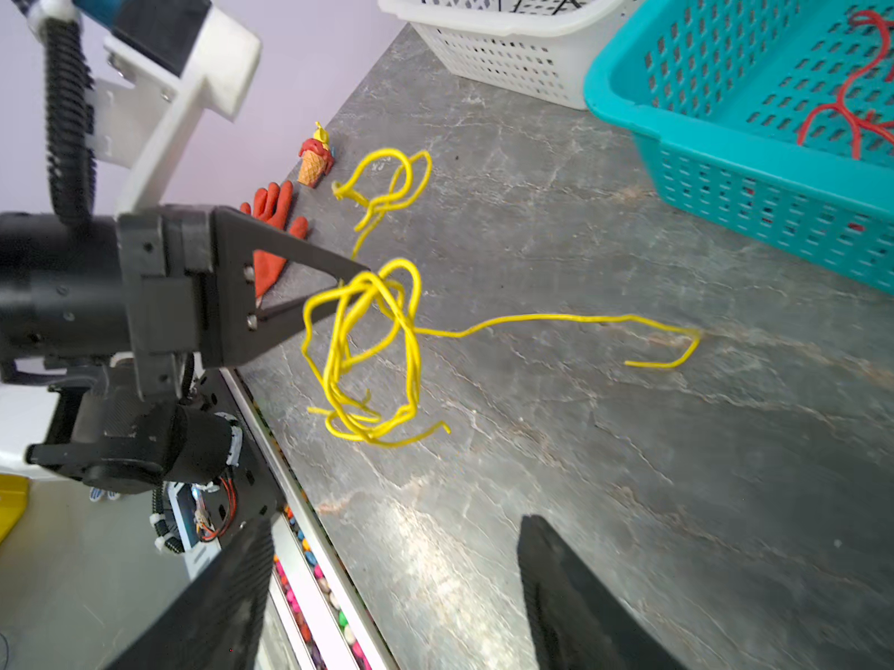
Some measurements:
- Locate the teal basket at (711, 75) first; is the white basket at (480, 52) on its left or right side in the image?
- Left
- With this view, which vertical direction should the gripper go to line up with the white basket at (480, 52)?
- Up
